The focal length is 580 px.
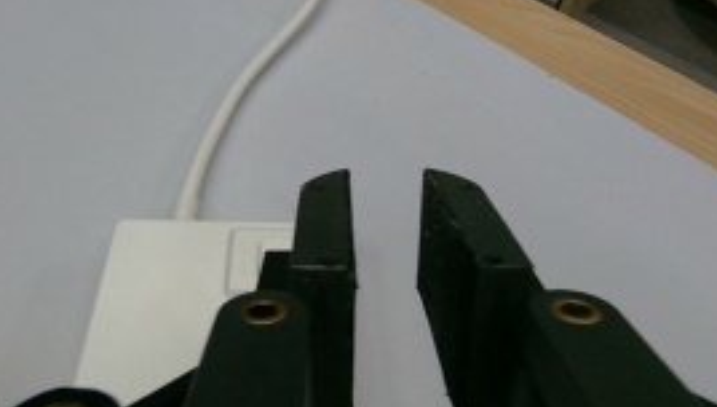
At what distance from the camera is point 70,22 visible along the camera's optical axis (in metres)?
0.320

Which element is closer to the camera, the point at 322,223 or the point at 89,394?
the point at 89,394

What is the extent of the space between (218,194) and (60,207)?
6.6 cm

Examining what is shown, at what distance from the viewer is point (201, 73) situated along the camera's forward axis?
30.2cm

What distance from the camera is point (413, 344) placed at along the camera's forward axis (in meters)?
0.219

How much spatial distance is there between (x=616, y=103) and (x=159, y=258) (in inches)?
11.00

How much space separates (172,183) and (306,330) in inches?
7.95

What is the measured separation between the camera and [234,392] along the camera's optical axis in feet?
0.195

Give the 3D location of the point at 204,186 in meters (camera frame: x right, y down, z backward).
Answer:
(-0.068, -0.008, -0.254)

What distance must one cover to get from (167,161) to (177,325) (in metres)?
0.099

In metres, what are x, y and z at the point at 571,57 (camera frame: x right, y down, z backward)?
(0.136, -0.094, -0.374)

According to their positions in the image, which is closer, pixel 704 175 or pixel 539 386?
pixel 539 386

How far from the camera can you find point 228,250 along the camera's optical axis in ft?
0.680

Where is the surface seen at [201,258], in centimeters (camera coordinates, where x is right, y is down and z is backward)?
(-5.5, 1.9, -20.4)

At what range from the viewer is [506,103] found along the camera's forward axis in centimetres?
31.1

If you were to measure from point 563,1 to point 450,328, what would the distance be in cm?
149.8

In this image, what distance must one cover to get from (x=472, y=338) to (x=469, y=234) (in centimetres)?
1.5

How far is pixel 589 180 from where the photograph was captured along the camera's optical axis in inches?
11.06

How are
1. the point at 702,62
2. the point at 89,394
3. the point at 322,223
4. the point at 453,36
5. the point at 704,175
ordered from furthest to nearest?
the point at 702,62
the point at 453,36
the point at 704,175
the point at 322,223
the point at 89,394

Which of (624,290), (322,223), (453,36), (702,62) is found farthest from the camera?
(702,62)

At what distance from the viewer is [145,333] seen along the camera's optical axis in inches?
7.28

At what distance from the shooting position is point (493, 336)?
8.1cm

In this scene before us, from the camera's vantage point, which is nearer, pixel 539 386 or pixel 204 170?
pixel 539 386
